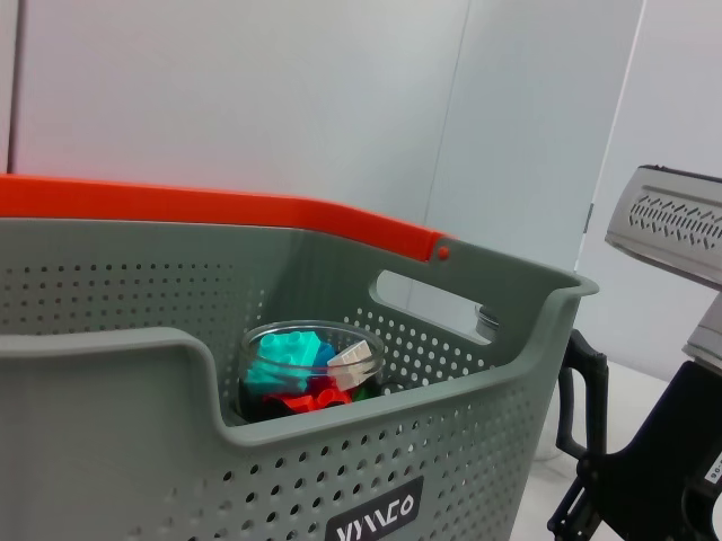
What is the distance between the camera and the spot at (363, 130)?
594 millimeters
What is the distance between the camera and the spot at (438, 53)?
633 millimeters
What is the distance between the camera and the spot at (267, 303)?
536 millimeters
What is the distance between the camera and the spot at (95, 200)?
428 millimeters
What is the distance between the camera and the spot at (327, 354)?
356 millimeters
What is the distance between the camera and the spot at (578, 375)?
697 millimeters
